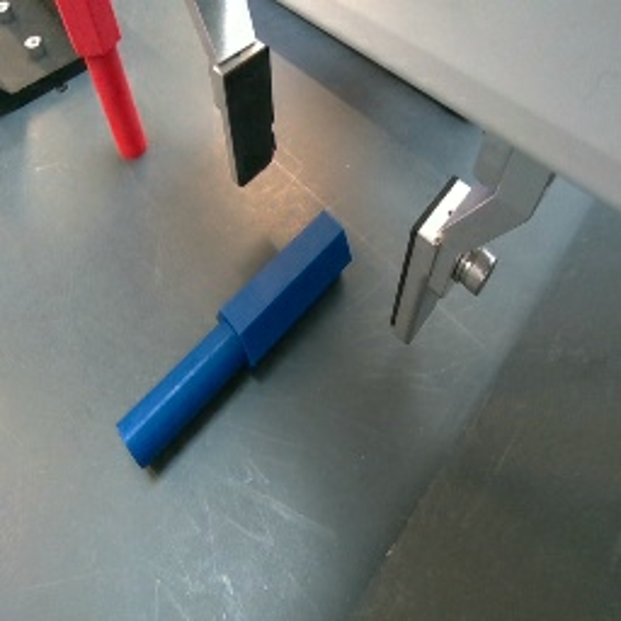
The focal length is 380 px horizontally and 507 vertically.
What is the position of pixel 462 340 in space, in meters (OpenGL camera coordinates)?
(0.065, -0.009, -0.155)

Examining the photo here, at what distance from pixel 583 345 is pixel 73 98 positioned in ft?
0.914

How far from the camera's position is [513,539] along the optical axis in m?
0.094

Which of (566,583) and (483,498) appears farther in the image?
(483,498)

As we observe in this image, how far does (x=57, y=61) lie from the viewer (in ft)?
0.777

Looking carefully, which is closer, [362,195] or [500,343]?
[500,343]

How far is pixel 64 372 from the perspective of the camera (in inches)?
5.92

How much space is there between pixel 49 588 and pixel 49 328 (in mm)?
78

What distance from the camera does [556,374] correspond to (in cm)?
12.1

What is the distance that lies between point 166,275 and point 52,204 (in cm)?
7.5

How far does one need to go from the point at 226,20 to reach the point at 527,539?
0.158 m

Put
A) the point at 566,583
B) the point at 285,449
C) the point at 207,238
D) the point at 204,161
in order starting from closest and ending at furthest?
the point at 566,583 → the point at 285,449 → the point at 207,238 → the point at 204,161

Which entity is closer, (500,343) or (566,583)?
(566,583)

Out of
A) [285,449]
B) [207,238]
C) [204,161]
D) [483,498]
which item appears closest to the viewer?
[483,498]

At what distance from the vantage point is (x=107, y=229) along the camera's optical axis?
184 mm

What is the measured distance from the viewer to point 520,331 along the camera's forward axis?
0.515ft

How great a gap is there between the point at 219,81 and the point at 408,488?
0.133 metres

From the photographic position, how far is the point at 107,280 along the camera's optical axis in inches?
6.69

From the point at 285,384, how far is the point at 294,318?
1.9 cm

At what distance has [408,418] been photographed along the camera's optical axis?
0.462ft

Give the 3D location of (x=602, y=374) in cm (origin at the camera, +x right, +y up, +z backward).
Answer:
(8.9, -1.4, -11.1)

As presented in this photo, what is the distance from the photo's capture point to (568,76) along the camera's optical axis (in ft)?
0.179

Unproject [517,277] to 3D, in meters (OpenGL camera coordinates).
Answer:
(0.096, 0.011, -0.169)
